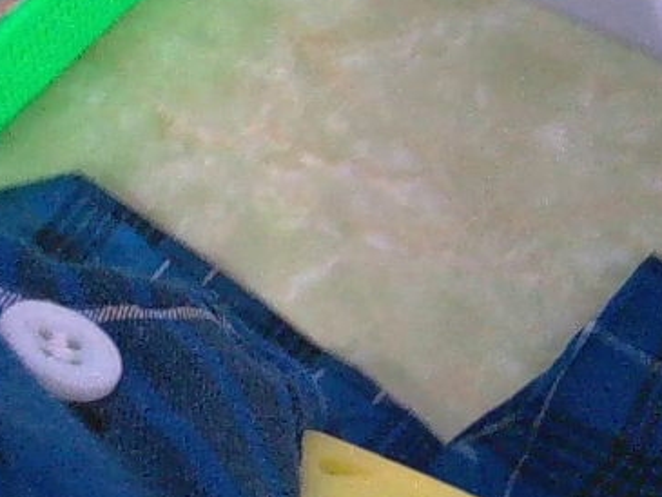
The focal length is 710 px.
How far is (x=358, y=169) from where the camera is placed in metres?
0.45

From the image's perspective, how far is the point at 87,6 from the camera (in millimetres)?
460

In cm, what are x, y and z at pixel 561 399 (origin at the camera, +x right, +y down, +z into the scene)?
(11.5, 7.6, 37.4)

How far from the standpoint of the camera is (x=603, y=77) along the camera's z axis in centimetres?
46.0

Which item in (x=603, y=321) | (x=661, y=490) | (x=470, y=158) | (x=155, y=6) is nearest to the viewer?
(x=661, y=490)

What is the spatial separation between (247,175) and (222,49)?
10.6cm

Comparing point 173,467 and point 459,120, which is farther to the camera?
point 459,120

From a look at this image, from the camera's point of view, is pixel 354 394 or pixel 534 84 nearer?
pixel 354 394

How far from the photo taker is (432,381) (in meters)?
0.40

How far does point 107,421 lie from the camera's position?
0.220 feet

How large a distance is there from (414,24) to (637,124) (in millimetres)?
159

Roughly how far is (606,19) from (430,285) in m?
0.21

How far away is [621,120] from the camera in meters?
0.45

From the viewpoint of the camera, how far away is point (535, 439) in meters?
0.37

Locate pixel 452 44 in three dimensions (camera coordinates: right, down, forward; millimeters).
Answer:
(82, -139, 481)

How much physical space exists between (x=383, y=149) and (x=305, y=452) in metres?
0.38

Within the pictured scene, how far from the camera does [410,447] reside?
1.211ft

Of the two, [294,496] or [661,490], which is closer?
[294,496]

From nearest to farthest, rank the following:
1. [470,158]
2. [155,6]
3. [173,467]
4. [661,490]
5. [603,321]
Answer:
1. [173,467]
2. [661,490]
3. [603,321]
4. [470,158]
5. [155,6]

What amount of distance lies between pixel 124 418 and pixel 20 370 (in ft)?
0.04

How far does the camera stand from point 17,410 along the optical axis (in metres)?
0.06

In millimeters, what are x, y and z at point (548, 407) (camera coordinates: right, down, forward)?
(109, 79, 374)
